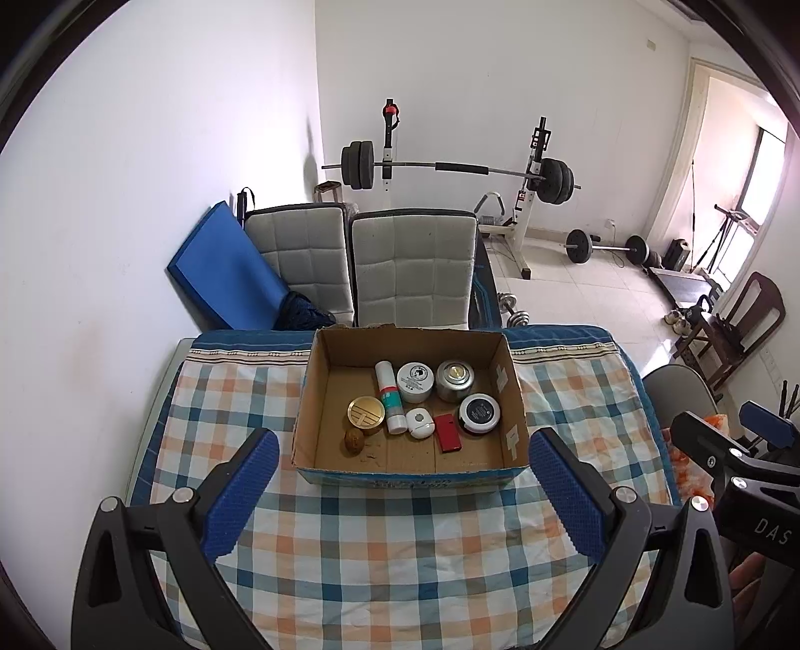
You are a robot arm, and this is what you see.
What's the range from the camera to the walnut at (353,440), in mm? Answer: Approximately 469 millimeters.
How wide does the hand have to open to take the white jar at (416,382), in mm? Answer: Around 66 millimeters, I'd say.
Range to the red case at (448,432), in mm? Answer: Maybe 507 millimeters.
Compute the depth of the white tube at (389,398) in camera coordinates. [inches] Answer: Depth: 21 inches.
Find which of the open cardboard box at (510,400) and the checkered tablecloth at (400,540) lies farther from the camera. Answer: The open cardboard box is more distant.
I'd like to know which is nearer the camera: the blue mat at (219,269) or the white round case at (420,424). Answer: The white round case is nearer the lens.
